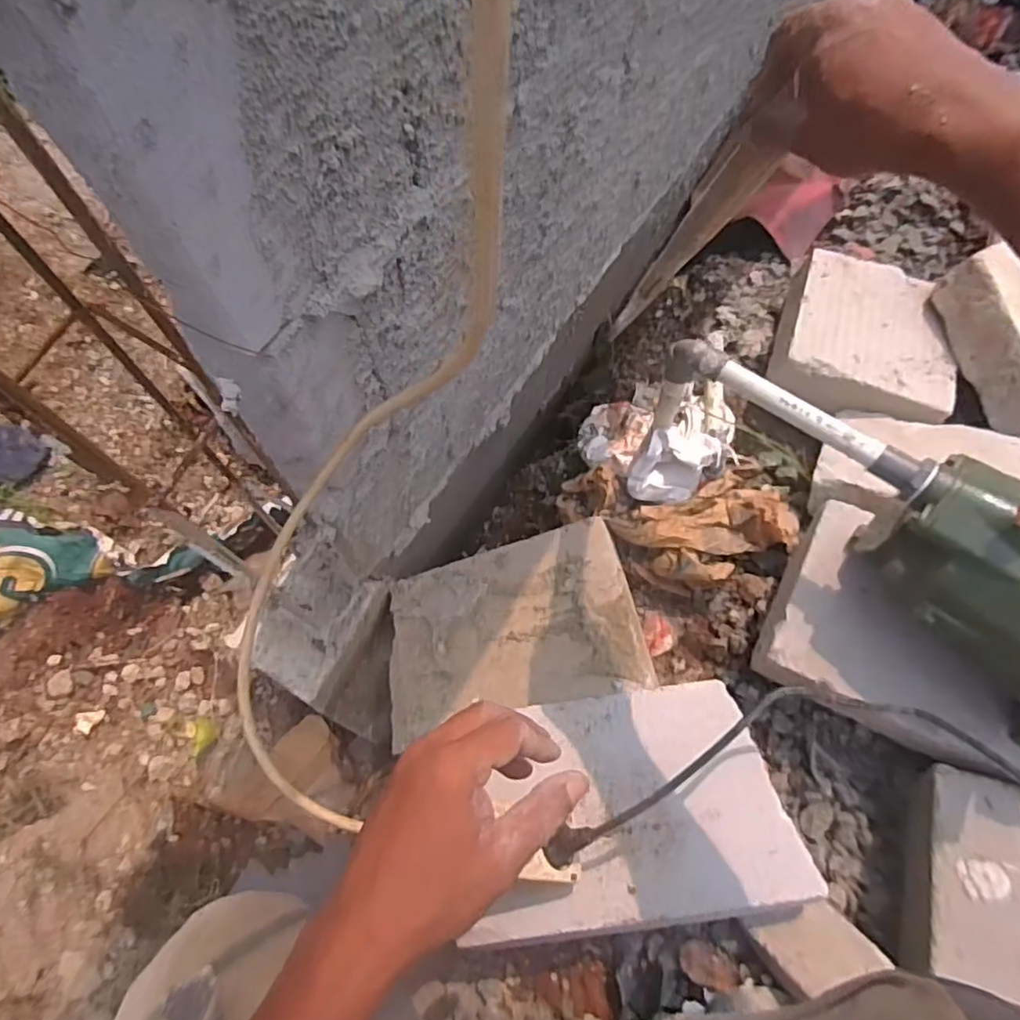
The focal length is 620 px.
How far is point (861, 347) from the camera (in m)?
0.756
